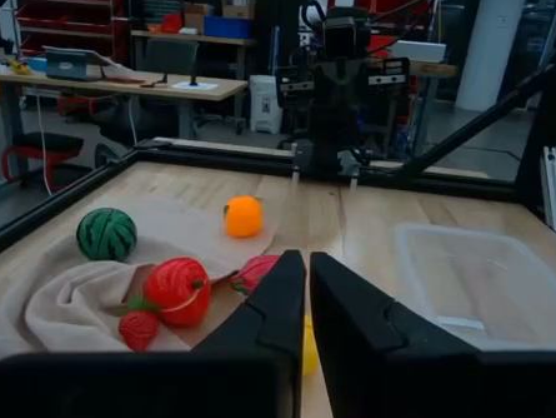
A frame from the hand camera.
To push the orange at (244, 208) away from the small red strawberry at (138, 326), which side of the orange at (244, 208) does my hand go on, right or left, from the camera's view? left
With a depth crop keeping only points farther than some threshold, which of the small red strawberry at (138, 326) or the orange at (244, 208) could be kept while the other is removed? the orange
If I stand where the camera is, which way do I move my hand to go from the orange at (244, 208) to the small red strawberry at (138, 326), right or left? left
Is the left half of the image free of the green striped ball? no
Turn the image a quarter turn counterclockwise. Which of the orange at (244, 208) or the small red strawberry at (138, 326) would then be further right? the small red strawberry
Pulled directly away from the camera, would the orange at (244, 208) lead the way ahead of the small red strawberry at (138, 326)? yes
